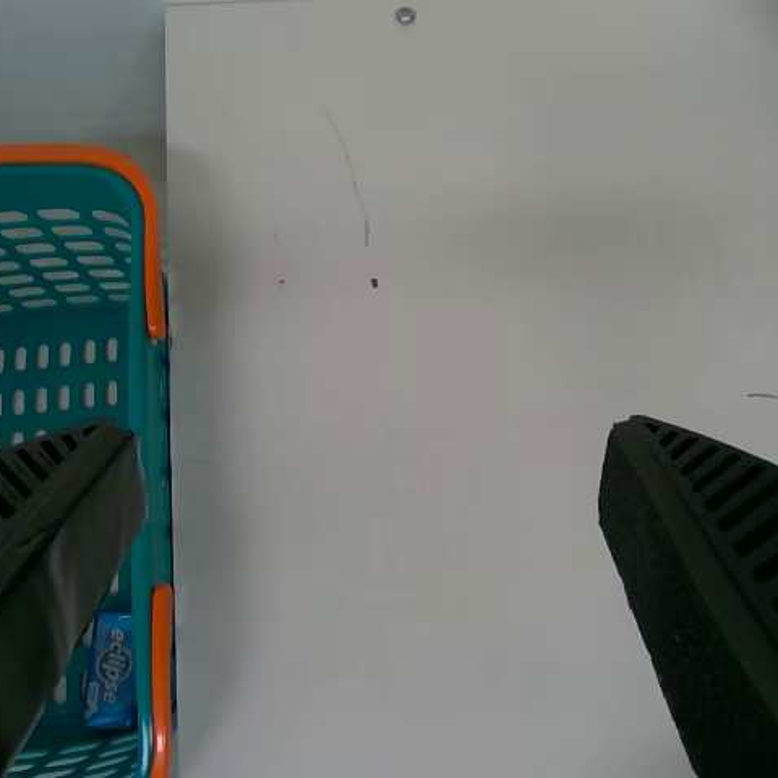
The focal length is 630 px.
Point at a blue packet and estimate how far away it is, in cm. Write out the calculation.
Position in the image: (111, 673)
Edge pixels: (110, 611), (110, 728)
Size in the image = 728 - 611 = 117 px
Real size ~ 7.7 cm
Depth = focal length * real size / size in the image = 630 * 7.7 / 117 = 41.5 cm
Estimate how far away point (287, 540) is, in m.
0.359
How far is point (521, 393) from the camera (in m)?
0.388
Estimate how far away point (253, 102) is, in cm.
43.2
